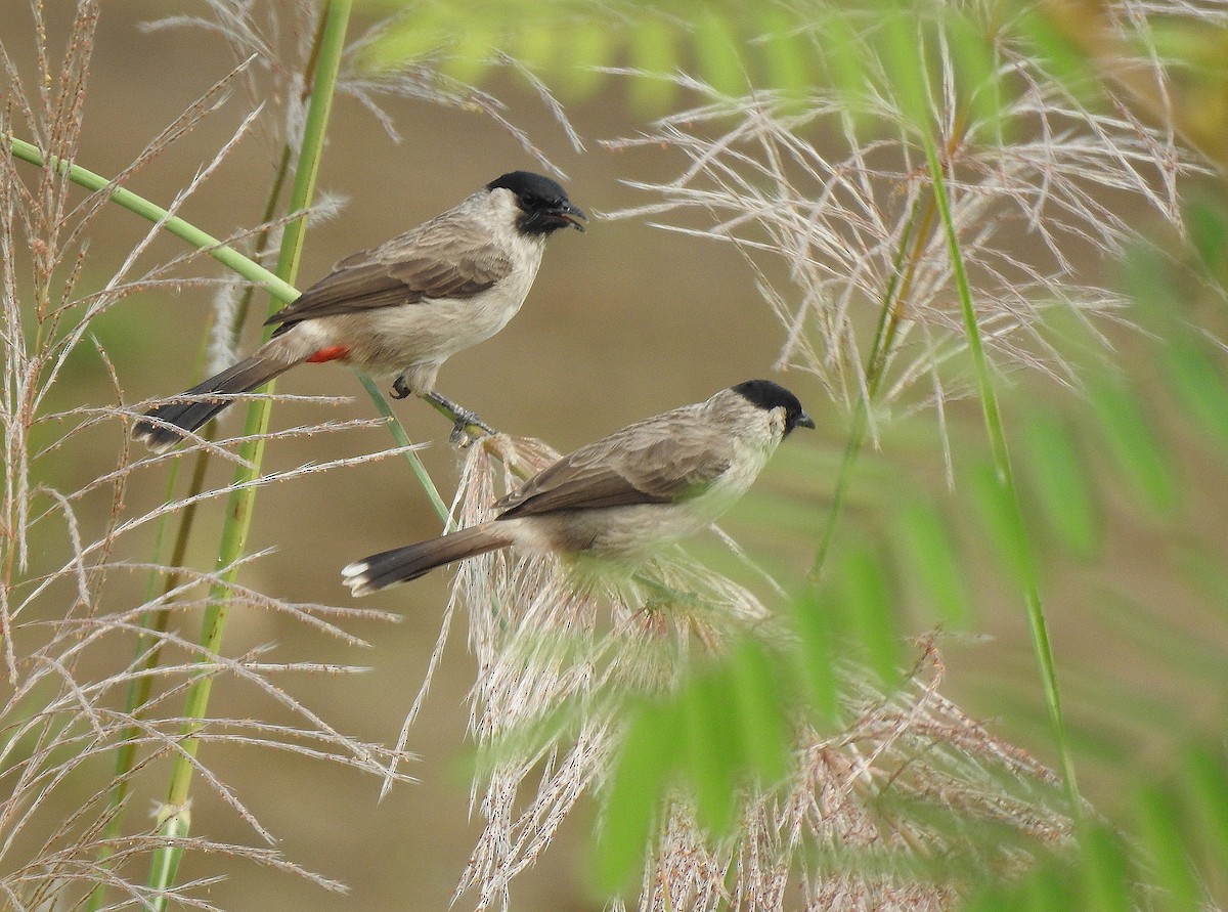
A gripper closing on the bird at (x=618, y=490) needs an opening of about 0.051 m.
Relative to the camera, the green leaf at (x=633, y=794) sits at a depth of 0.457 m.
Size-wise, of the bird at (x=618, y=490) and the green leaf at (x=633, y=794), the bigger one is the bird.
